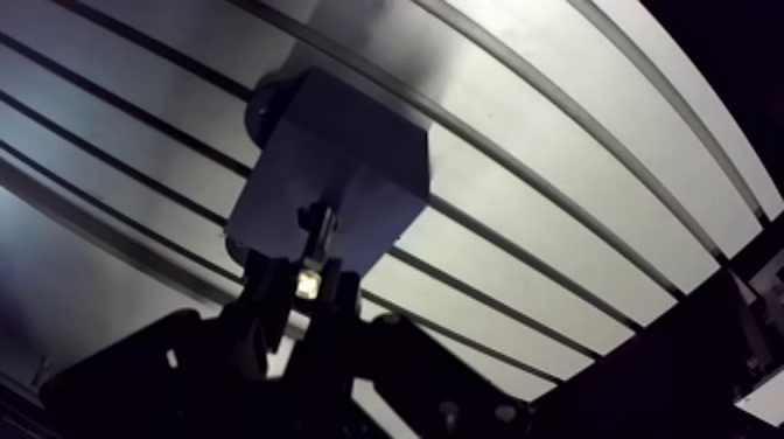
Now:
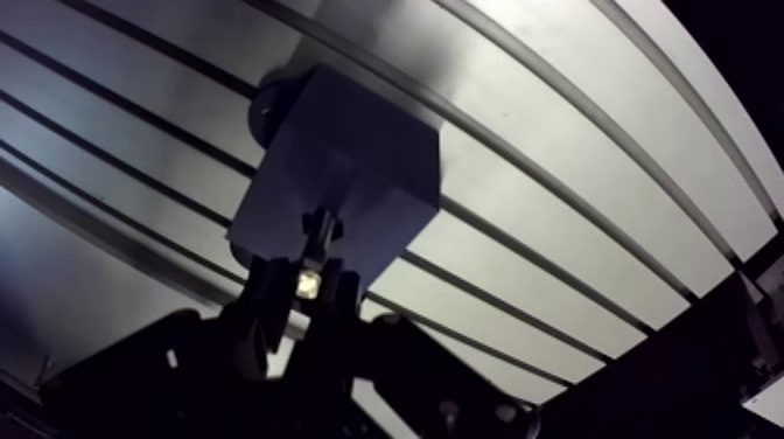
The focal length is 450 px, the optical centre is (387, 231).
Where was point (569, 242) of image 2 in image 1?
[556, 239]
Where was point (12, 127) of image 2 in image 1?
[12, 128]
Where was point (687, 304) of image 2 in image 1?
[674, 300]
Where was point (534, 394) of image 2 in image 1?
[525, 390]
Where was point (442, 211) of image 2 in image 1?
[431, 210]
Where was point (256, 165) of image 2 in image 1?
[251, 165]
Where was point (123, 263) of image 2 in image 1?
[120, 261]
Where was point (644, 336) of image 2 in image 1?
[632, 333]
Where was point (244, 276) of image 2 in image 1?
[239, 273]
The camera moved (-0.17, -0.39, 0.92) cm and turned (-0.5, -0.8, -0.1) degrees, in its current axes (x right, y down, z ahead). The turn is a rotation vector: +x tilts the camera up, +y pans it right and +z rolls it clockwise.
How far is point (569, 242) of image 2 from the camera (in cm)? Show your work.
Same point in image 1: (556, 239)
Lens distortion: too large to triangulate
Depth by eye ≈ 28.1 cm
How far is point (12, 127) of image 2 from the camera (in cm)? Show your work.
Same point in image 1: (12, 128)
Lens distortion: too large to triangulate
Depth by eye ≈ 25.2 cm
